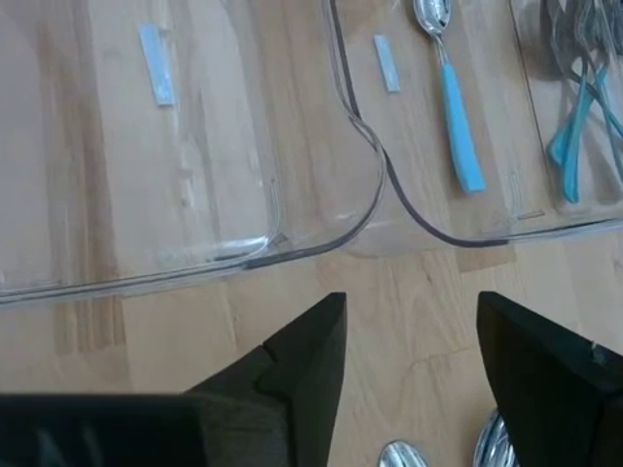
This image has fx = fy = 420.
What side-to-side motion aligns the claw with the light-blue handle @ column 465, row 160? right: 51 mm
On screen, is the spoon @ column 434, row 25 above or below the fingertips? above
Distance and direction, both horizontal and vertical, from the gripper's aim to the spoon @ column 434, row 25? right: 32 mm, up: 90 mm
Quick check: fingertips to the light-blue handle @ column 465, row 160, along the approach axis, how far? around 183 mm
